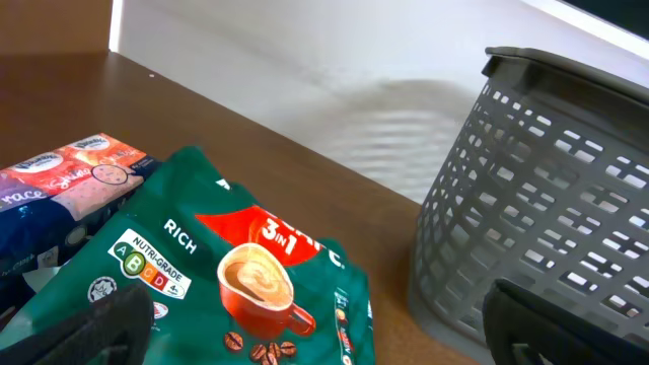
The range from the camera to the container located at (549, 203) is 24.5 cm.
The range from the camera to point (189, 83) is 64.8 cm.
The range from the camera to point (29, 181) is 23.7 cm.
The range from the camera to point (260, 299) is 20.6 cm.
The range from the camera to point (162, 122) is 50.4 cm.
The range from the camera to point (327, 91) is 59.5 cm.
